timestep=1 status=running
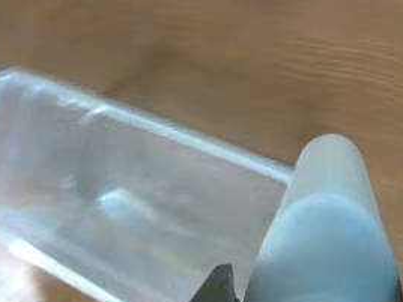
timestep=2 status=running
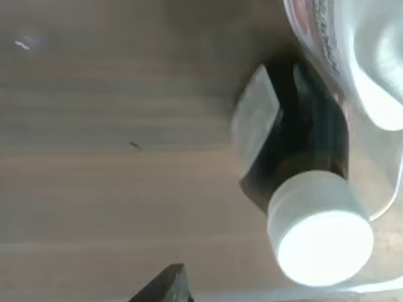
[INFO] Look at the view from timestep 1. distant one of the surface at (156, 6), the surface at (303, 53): The surface at (156, 6)
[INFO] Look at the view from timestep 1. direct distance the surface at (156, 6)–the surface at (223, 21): 7.9 centimeters
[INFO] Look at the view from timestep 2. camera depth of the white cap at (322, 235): 13.6 centimeters
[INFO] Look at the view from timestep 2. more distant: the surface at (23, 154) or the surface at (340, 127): The surface at (23, 154)
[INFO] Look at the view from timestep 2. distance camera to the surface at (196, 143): 25.0 centimeters
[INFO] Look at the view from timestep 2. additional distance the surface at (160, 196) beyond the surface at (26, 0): 4.6 centimeters
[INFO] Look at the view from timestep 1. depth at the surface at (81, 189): 52.7 centimeters
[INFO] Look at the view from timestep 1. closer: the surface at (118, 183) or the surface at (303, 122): The surface at (303, 122)
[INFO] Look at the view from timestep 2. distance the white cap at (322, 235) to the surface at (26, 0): 16.1 centimeters
